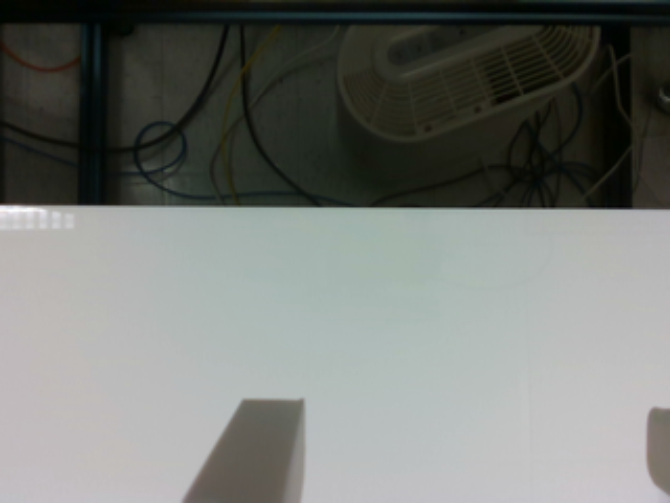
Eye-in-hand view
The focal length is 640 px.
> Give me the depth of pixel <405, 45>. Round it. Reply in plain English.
The depth is 41 inches.
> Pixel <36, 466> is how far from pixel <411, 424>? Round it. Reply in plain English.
I'd say 10 inches.
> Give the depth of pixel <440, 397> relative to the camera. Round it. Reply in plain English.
17 inches or so.
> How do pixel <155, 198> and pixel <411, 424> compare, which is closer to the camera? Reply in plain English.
The closer one is pixel <411, 424>.
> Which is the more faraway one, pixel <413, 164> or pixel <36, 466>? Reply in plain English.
Pixel <413, 164> is farther.
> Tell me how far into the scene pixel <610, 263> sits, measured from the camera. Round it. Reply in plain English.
Approximately 18 inches.
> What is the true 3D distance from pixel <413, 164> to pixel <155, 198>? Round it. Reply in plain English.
My estimate is 25 inches.
